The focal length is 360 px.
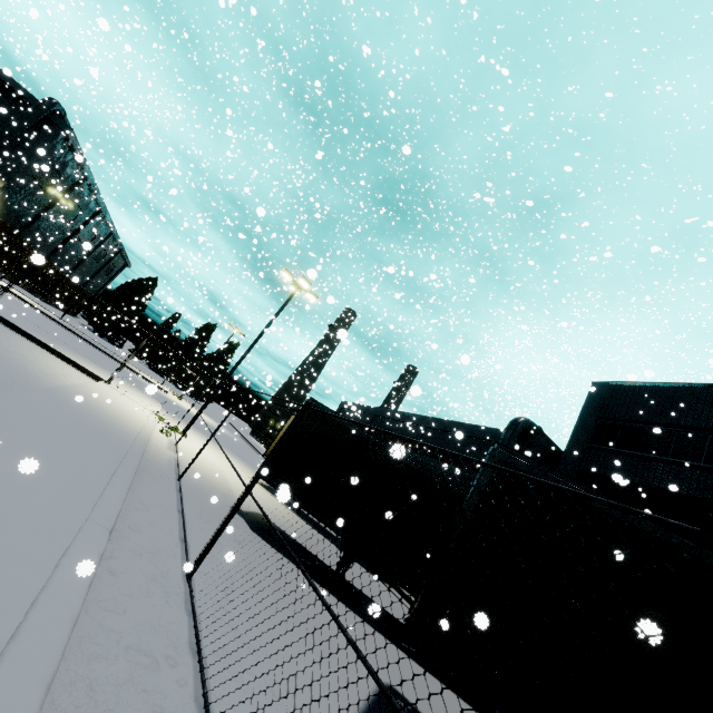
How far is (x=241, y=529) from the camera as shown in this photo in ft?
30.3

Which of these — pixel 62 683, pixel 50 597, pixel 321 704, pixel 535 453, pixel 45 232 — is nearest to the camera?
pixel 62 683

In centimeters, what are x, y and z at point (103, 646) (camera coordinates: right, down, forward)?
(-226, 259, 319)

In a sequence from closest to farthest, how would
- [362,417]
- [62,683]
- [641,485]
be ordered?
[62,683] → [641,485] → [362,417]

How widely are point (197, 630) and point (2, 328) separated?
16.3 metres

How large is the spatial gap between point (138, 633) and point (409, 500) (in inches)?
292

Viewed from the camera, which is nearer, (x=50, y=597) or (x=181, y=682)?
(x=50, y=597)

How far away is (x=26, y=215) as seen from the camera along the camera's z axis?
40500 mm

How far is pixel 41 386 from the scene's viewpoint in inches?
389

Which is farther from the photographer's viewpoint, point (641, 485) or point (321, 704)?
point (641, 485)

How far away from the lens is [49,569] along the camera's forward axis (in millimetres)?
3412

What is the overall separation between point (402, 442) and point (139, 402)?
21.9 metres

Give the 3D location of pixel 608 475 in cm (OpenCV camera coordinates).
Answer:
(1250, 588, 1766)

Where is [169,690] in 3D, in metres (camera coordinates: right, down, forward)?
(-1.67, 2.99, 3.20)

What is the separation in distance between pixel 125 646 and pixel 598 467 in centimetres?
2106

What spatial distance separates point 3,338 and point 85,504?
11796mm

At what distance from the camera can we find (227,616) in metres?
4.88

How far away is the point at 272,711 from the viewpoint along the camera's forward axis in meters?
3.74

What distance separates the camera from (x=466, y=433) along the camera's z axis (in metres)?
26.8

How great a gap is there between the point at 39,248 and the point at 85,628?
61.8m

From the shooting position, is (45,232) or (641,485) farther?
(45,232)

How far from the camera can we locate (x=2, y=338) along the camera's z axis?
12.4m

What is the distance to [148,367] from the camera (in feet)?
212
